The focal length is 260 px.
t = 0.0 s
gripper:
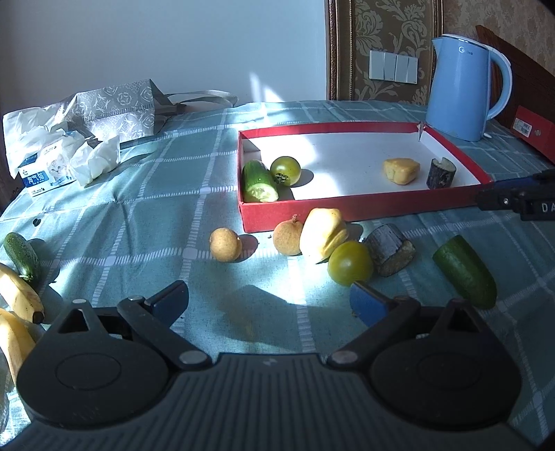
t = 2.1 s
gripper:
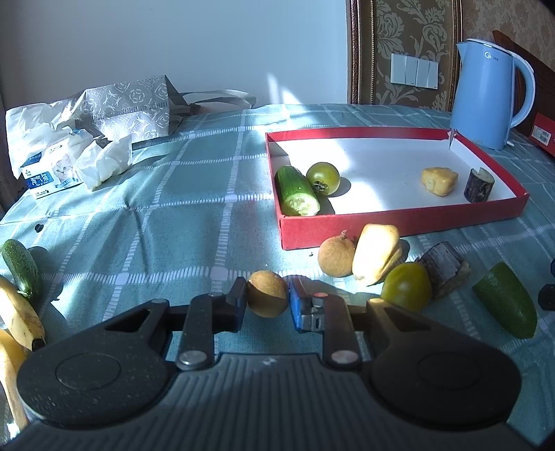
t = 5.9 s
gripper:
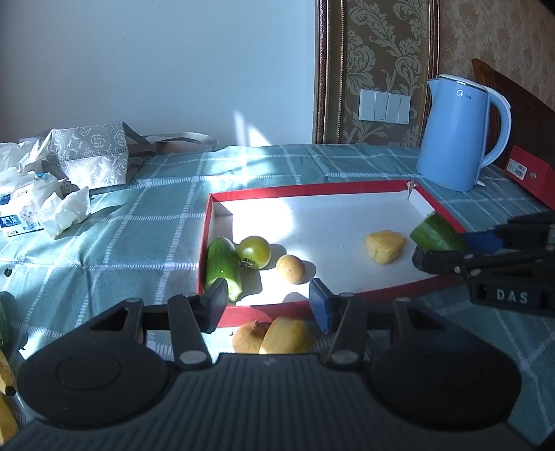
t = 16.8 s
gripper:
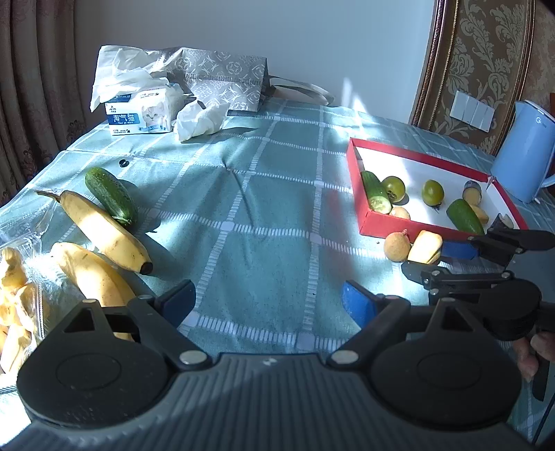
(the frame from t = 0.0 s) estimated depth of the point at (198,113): 56.8 cm
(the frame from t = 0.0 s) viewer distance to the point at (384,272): 18.5 cm
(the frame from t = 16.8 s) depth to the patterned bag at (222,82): 47.1 cm
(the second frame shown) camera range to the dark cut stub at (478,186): 21.9 cm
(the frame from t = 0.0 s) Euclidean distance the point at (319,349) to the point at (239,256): 10.1 cm
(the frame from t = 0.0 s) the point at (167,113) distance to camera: 55.9 cm
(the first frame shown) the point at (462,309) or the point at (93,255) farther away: the point at (93,255)
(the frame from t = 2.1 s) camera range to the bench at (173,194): 28.5 cm
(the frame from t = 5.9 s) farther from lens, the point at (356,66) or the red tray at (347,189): the point at (356,66)
